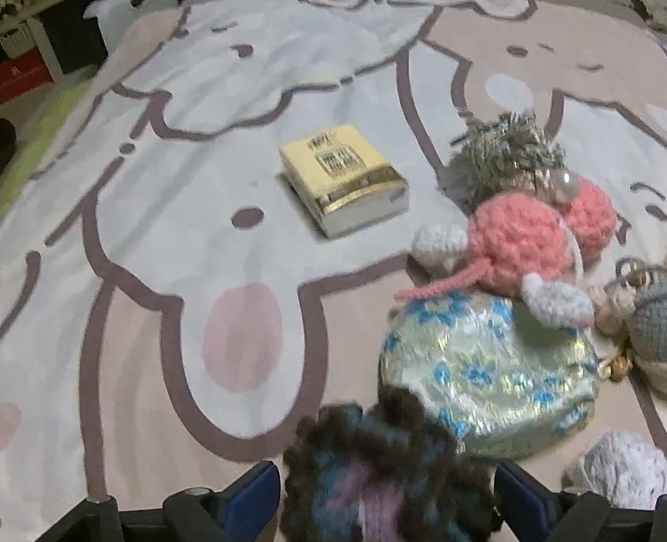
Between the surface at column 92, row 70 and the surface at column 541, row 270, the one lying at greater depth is the surface at column 92, row 70.
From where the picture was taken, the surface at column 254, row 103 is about 14.1 inches away.
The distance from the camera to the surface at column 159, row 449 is 7.3 inches.
